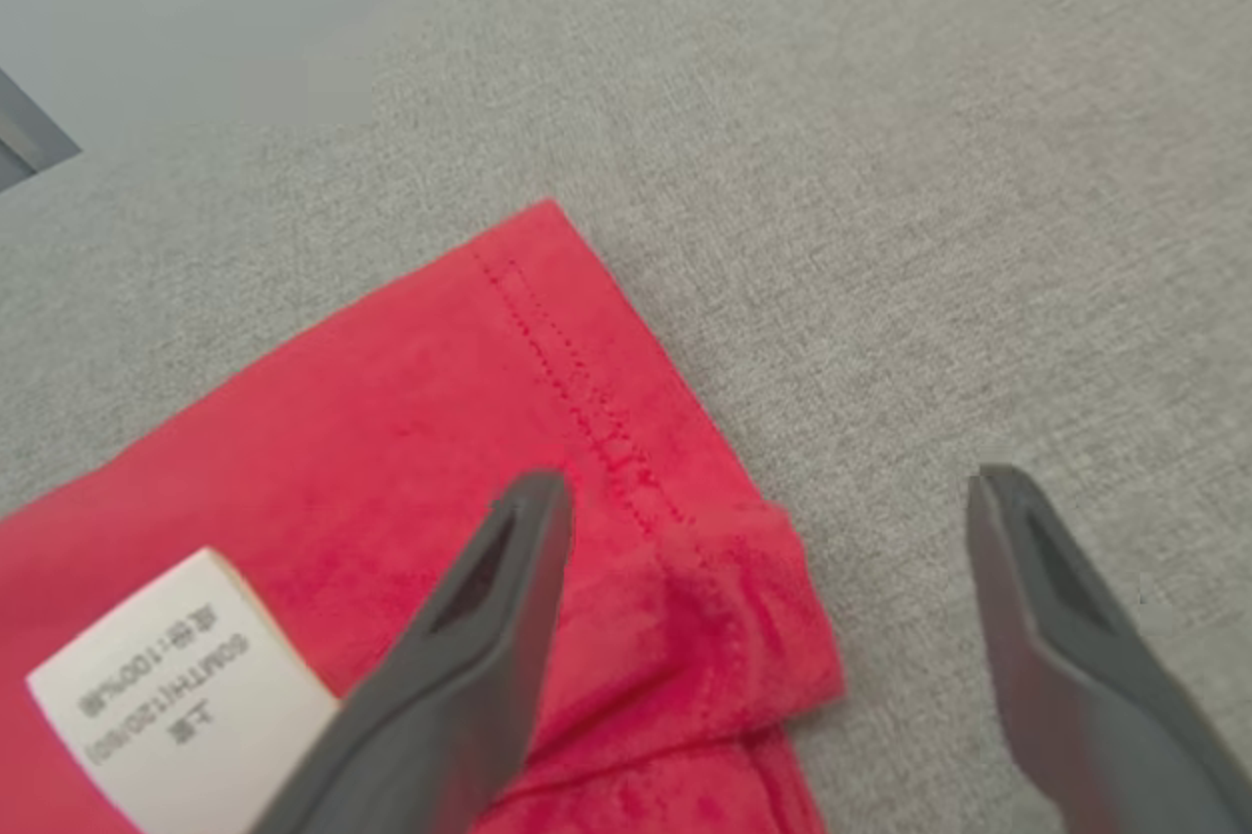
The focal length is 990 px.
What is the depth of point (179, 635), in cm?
10.7
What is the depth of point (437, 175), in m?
0.222
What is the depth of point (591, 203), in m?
0.199
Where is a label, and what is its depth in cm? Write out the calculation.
Location: (177, 701)
Edges: (99, 788), (289, 638)
Size in pixels = √((289 − 99)² + (788 − 638)²) = 242 px
Physical size ≈ 2.5 cm
Distance from the camera = focal length × physical size / size in pixels = 990 × 2.5 / 242 = 10.2 cm
